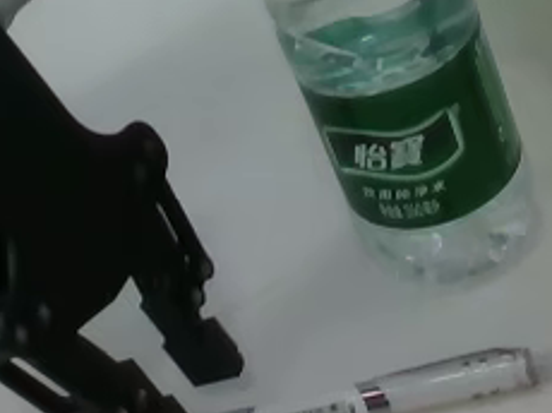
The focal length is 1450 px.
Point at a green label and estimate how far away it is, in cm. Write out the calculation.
Position in the image: (426, 150)
Opposite edges: (334, 170), (509, 111)
Size in the image = √((509 - 334)² + (170 - 111)²) = 185 px
Physical size ≈ 5.7 cm
Depth = focal length · physical size / size in the image = 1450 · 5.7 / 185 = 44.7 cm
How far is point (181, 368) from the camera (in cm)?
45.1
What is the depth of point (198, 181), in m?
0.557
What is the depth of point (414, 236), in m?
0.451
